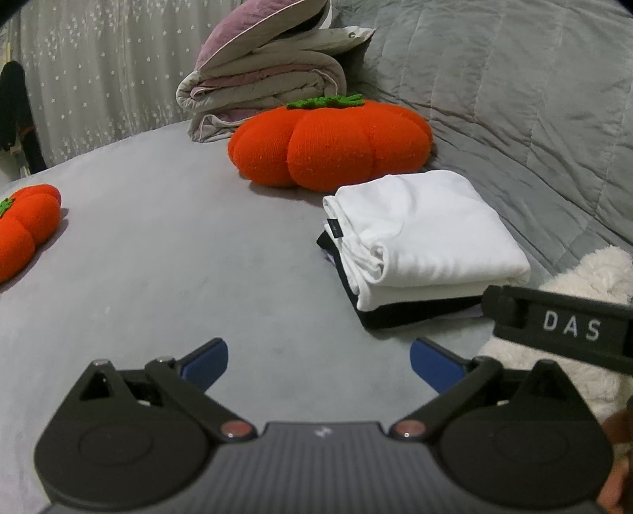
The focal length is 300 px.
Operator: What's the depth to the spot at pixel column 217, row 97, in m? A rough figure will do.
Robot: 0.72 m
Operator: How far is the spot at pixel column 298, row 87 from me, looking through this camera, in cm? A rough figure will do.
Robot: 76 cm
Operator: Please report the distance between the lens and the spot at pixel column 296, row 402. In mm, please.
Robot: 215 mm
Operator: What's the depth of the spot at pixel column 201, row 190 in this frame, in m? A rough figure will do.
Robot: 0.51 m
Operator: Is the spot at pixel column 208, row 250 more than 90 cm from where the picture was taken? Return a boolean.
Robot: False
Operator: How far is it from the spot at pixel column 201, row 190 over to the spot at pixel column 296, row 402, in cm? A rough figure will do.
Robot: 45 cm
